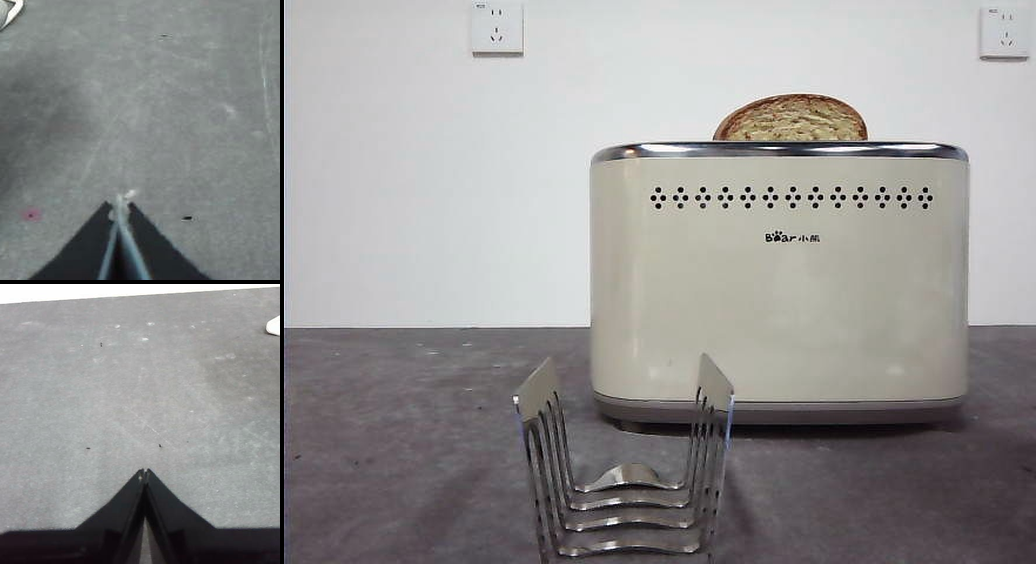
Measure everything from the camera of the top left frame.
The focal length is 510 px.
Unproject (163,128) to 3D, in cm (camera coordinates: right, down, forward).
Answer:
(1.7, -0.8, 36.1)

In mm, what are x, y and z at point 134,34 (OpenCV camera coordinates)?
(-5, -101, 484)

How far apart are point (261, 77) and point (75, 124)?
165 mm

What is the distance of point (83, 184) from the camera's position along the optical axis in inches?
12.29

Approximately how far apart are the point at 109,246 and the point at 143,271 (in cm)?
1.2

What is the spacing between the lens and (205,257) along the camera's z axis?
0.889ft

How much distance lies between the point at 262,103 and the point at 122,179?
0.454 ft

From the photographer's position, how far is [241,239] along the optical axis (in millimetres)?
282

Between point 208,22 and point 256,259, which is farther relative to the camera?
point 208,22

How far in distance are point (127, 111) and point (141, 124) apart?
18 mm

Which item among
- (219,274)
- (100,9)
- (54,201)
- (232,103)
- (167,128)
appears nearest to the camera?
(219,274)

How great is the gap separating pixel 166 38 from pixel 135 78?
0.081 metres

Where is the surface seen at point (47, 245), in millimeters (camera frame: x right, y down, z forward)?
(-49, 56, 273)

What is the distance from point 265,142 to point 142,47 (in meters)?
0.163

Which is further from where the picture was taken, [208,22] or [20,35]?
[208,22]

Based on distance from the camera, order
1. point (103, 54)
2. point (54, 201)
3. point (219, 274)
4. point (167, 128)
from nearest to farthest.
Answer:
point (219, 274), point (54, 201), point (167, 128), point (103, 54)

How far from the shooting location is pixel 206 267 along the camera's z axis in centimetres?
26.6

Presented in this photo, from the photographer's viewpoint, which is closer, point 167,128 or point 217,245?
point 217,245

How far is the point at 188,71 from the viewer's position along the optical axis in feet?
1.410

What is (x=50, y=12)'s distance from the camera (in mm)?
518

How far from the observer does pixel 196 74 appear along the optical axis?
0.427 m

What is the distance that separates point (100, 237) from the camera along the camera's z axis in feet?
0.349

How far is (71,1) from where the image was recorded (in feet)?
1.790
